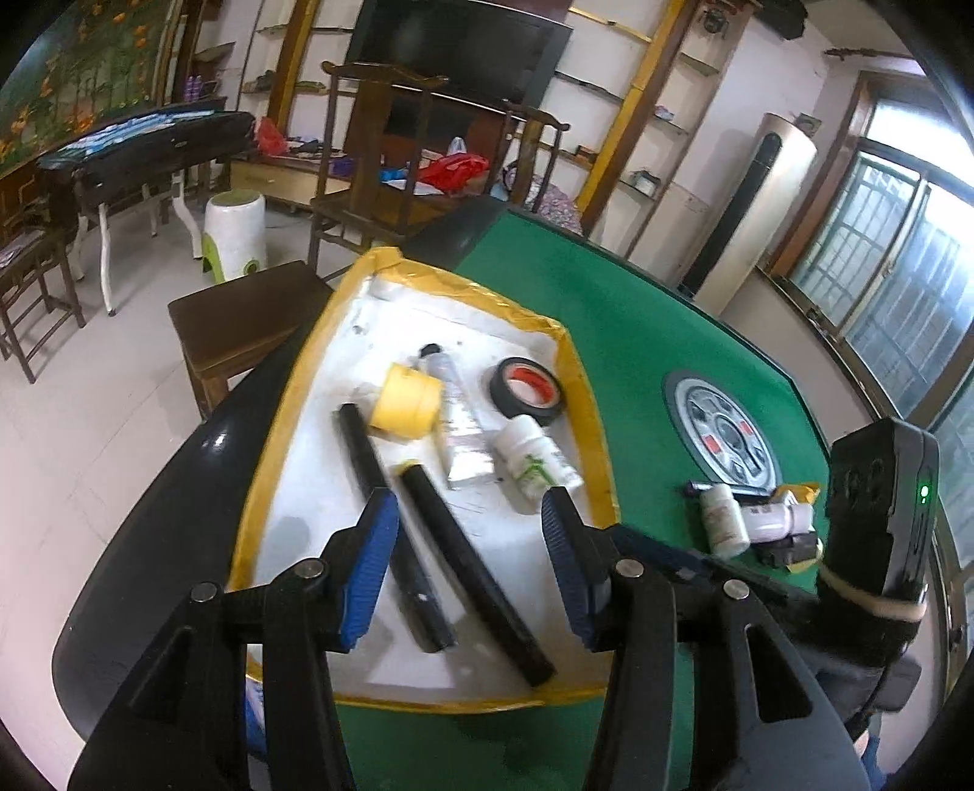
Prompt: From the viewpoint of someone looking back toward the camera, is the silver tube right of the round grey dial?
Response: Yes

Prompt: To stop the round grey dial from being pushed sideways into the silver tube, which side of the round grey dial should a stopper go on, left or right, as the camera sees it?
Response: Left

